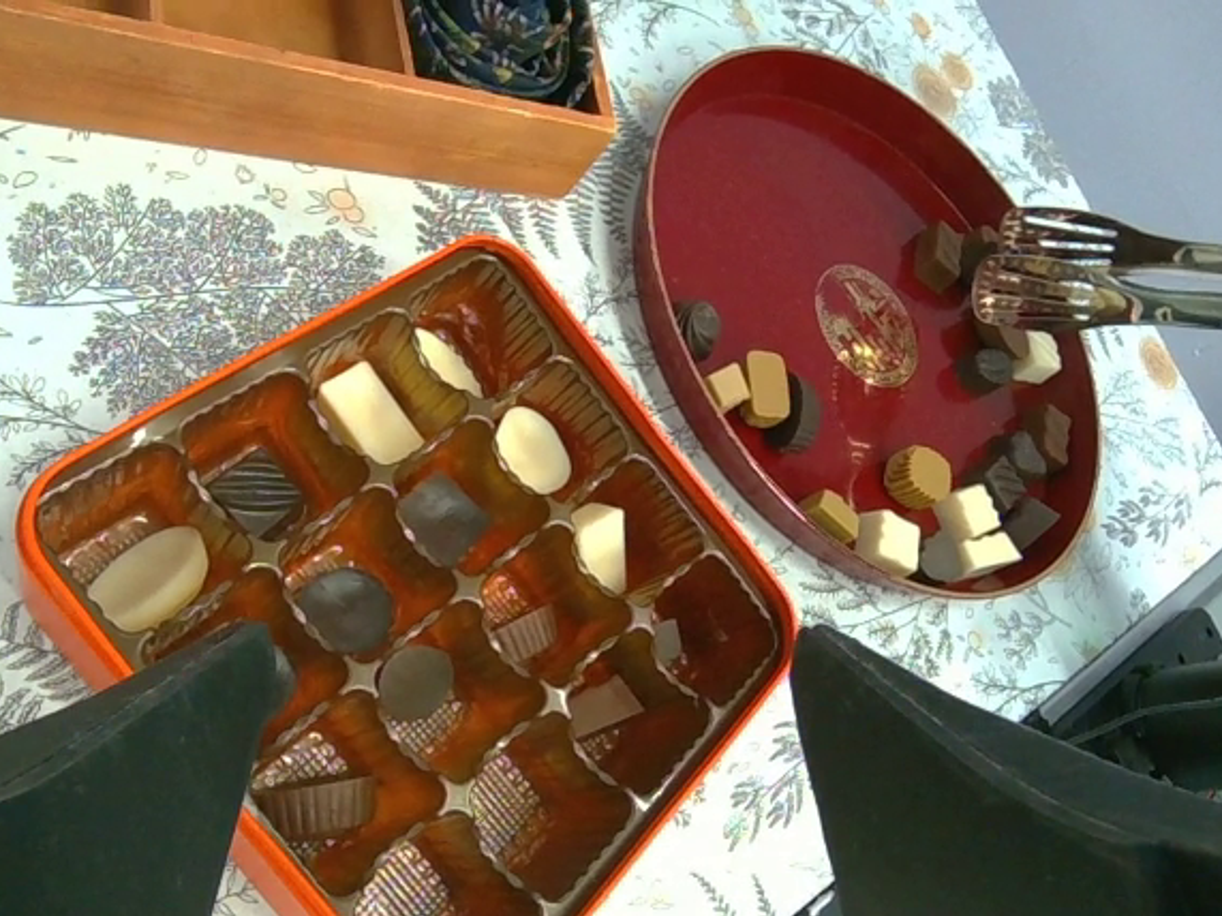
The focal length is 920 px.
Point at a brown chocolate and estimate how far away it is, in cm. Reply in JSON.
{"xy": [790, 437], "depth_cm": 40.2}
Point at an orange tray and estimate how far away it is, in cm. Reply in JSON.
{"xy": [437, 904], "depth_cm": 28.2}
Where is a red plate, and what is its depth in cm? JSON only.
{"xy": [810, 165], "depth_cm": 49.7}
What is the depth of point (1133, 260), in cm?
42.6
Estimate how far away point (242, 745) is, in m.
0.136
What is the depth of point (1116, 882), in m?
0.066
